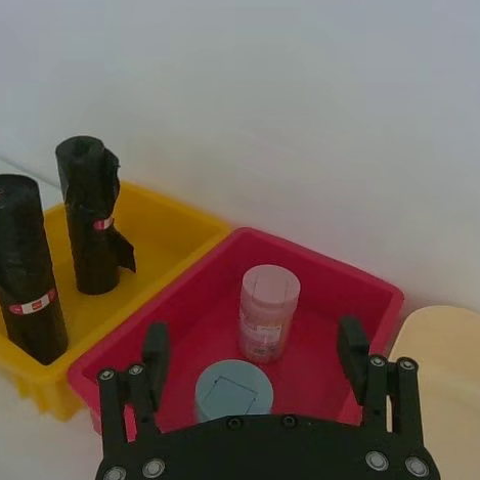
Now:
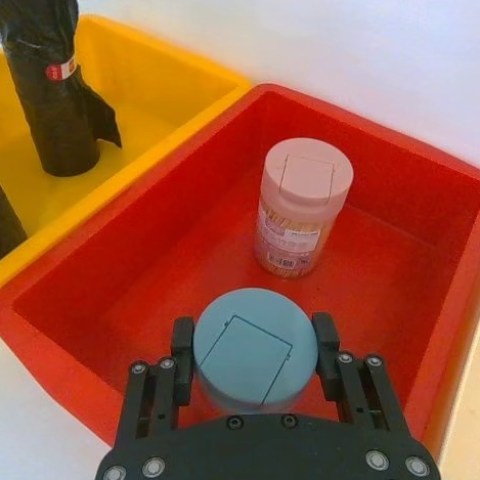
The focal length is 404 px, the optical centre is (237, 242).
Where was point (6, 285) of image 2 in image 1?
[78, 363]
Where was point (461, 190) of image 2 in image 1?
[375, 296]
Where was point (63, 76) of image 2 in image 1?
[105, 227]
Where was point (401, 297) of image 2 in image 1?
[345, 375]
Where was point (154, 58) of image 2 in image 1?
[160, 210]
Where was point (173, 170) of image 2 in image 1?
[181, 288]
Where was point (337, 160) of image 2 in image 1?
[289, 278]
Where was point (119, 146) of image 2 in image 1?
[134, 272]
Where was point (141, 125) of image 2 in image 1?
[149, 255]
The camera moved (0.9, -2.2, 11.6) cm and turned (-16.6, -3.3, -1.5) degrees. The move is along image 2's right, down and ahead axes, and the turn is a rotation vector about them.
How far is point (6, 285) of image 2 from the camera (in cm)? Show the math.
In image 1: (78, 363)
Lens distortion: small
With the camera's turn undone = (78, 363) rotated by (16.6, 3.3, 1.5) degrees = (109, 238)
Parallax in x = 109 - 6 = 103 px
Pixels from centre = 109 - 237 = -128 px
Depth = (focal length × move right - pixels from centre × move ahead) / parallax = (404 × 0.9 - (-128) × 11.6) / 103 = (363.6 - (-1484.8)) / 103 = 1848.4 / 103 = 17.9 cm
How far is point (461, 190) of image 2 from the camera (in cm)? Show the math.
In image 1: (375, 296)
Lens distortion: small
With the camera's turn undone = (375, 296) rotated by (16.6, 3.3, 1.5) degrees = (402, 182)
Parallax in x = 402 - 461 = -59 px
Pixels from centre = 402 - 237 = 165 px
Depth = (focal length × move right - pixels from centre × move ahead) / parallax = (404 × 0.9 - 165 × 11.6) / (-59) = (363.6 - 1914) / (-59) = -1550.4 / (-59) = 26.3 cm
